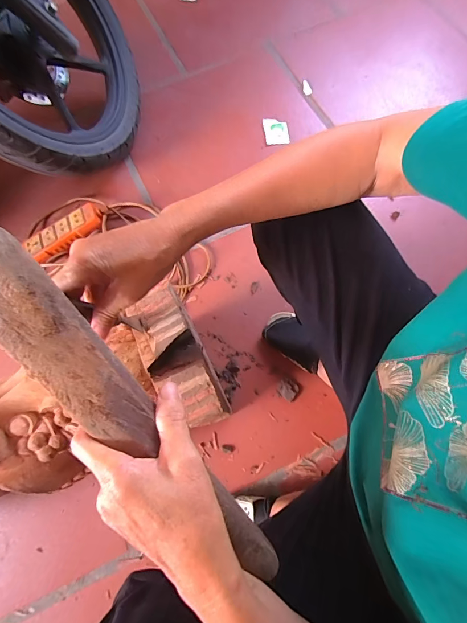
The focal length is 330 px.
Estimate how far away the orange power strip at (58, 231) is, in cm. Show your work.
Endpoints: (30, 255), (102, 213)
Real span ≈ 18.6 cm
Span in pixels = √((102 − 30)² + (255 − 213)²) = 83 px
Depth = focal length × real span ÷ span in pixels = 330 × 18.6 ÷ 83 = 74.0 cm
